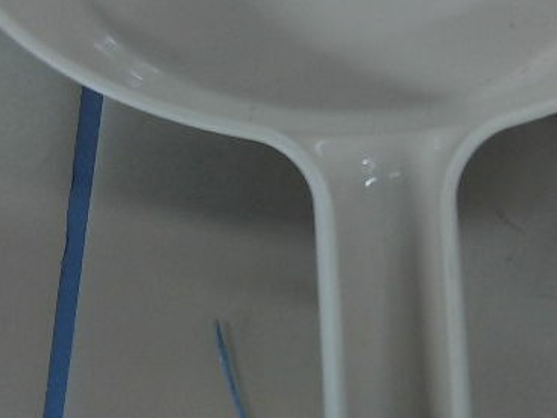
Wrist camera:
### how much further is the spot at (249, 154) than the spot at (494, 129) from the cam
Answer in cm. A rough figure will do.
About 16 centimetres

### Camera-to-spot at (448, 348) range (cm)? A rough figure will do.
About 14 centimetres

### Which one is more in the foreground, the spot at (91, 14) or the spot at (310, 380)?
The spot at (91, 14)

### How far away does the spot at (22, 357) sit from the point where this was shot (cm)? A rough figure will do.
About 35 centimetres

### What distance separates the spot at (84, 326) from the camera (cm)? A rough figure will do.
About 34 centimetres

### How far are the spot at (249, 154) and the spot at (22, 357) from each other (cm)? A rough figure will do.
About 15 centimetres

